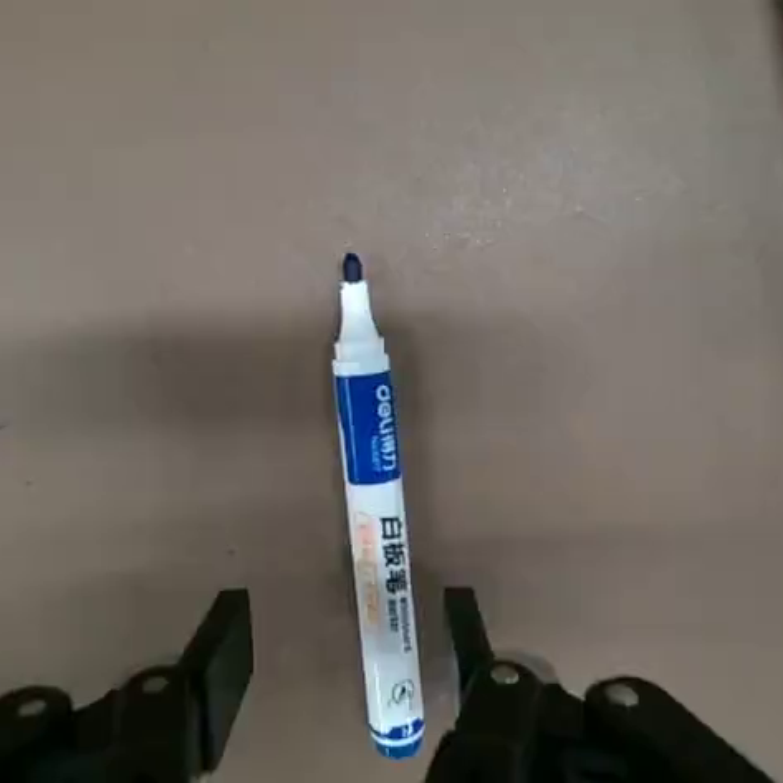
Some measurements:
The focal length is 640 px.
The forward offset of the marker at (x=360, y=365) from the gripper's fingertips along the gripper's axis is 0.010 m.
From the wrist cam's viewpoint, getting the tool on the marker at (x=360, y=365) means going up.
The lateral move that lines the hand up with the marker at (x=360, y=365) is 0.002 m to the right.
